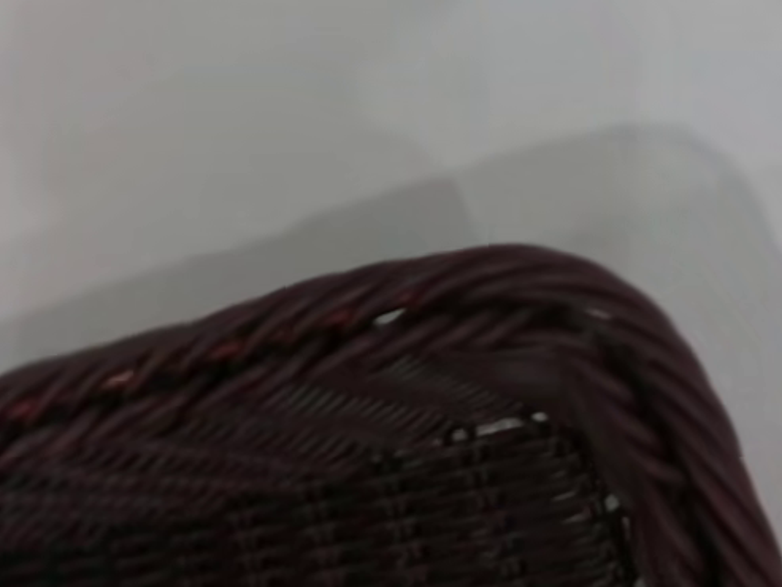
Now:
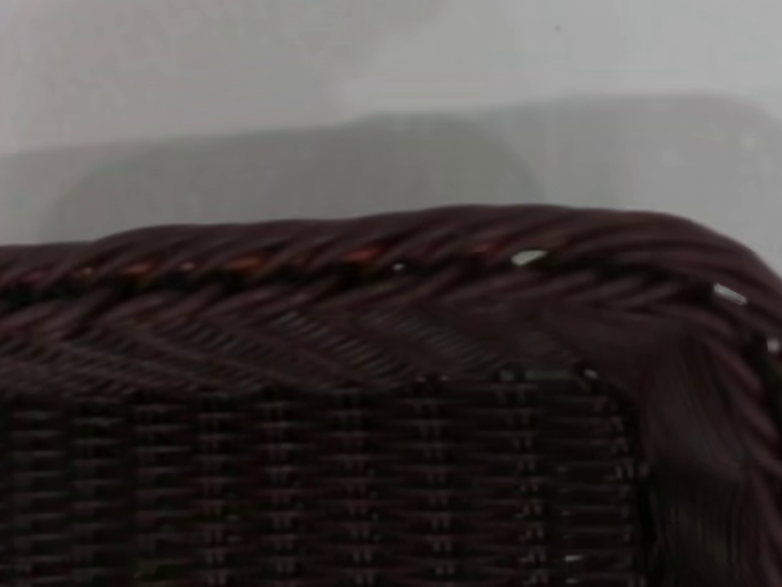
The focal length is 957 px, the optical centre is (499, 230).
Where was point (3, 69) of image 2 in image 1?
[66, 136]
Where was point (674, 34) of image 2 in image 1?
[737, 156]
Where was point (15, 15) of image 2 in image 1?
[82, 84]
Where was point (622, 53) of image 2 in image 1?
[684, 171]
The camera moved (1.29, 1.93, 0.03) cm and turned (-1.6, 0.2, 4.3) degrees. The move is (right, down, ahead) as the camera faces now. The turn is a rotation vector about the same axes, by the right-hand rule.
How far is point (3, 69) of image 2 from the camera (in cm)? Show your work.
Match in image 1: (66, 136)
Lens distortion: small
Without the rotation = (66, 136) rotated by (1.6, -0.2, -4.3) degrees = (54, 142)
Shift in y = 142 − 69 = 73 px
Pixels from centre = 142 − 230 = -88 px
Depth = (focal length × move down − pixels from centre × move ahead) ÷ shift = (957 × 1.93 − (-88) × 0.03) ÷ 73 = (1847.01 − (-2.64)) ÷ 73 = 1849.65 ÷ 73 = 25.3 cm
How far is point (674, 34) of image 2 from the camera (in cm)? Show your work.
Match in image 1: (737, 156)
Lens distortion: small
Without the rotation = (737, 156) rotated by (1.6, -0.2, -4.3) degrees = (727, 112)
Shift in y = 112 − 34 = 78 px
Pixels from centre = 112 − 230 = -118 px
Depth = (focal length × move down − pixels from centre × move ahead) ÷ shift = (957 × 1.93 − (-118) × 0.03) ÷ 78 = (1847.01 − (-3.54)) ÷ 78 = 1850.55 ÷ 78 = 23.7 cm
